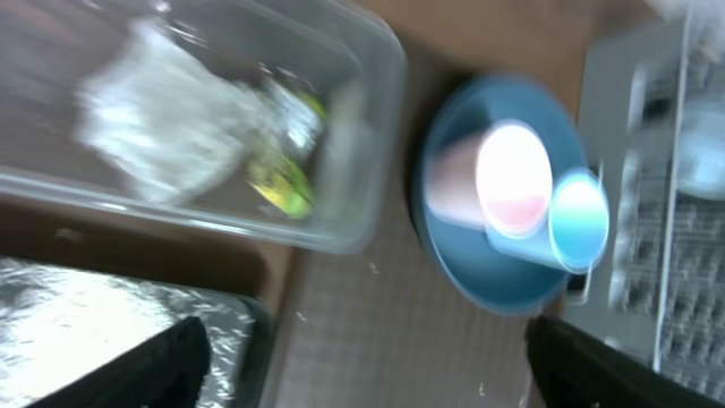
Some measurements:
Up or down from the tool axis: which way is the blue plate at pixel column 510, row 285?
down

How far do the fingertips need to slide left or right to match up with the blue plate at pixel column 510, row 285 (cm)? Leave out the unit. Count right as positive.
13.7

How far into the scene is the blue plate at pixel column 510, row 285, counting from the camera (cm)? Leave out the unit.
34.5

